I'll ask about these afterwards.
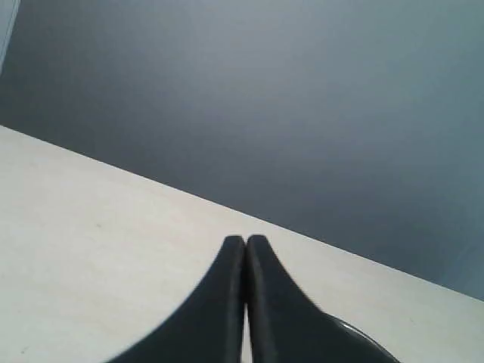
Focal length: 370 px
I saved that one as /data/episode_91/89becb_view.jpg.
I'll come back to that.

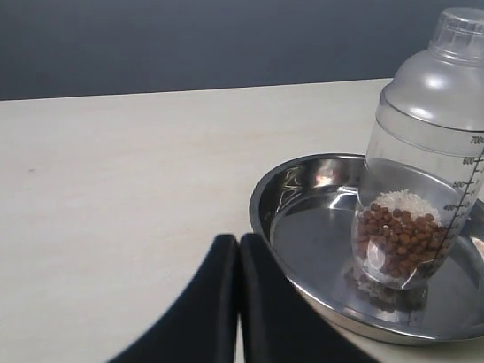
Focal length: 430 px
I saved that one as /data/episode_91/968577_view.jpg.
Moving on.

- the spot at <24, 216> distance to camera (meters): 0.401
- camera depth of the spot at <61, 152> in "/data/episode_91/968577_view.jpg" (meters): 0.498
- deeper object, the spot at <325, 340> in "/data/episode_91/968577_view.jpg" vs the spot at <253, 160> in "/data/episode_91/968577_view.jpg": spot at <253, 160> in "/data/episode_91/968577_view.jpg"
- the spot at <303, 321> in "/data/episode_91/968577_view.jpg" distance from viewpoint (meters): 0.074
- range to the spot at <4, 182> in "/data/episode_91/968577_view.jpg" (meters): 0.440
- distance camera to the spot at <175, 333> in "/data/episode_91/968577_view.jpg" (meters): 0.070
